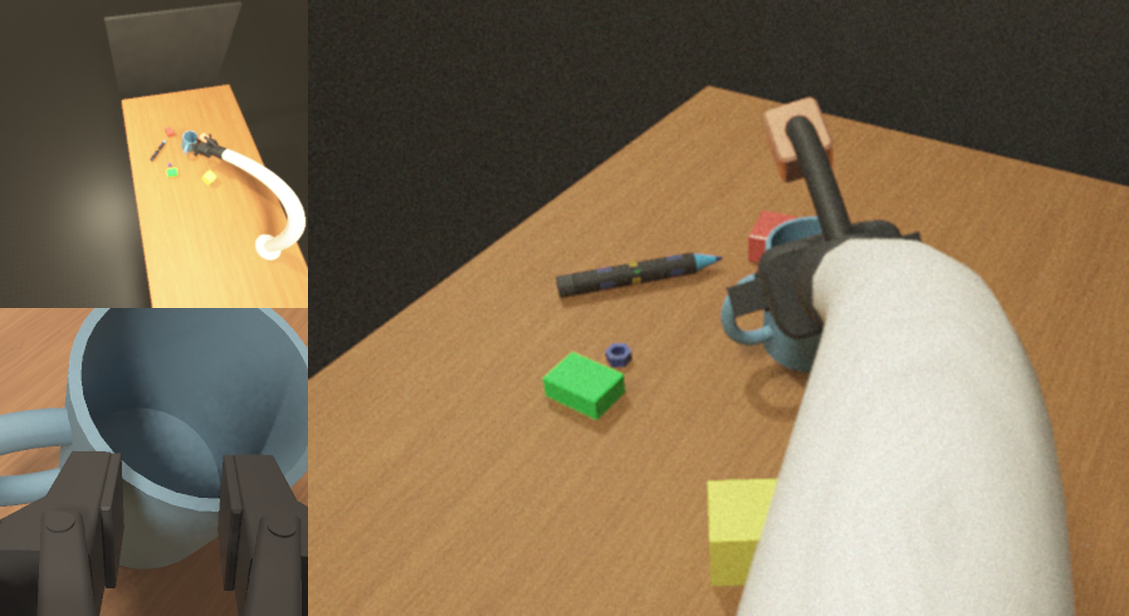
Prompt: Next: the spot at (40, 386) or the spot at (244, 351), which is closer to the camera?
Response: spot at (244, 351)

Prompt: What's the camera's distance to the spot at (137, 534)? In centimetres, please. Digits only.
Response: 14.1

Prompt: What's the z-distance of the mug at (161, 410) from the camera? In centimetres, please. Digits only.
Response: 20.7

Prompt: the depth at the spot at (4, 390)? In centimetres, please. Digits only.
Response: 20.1

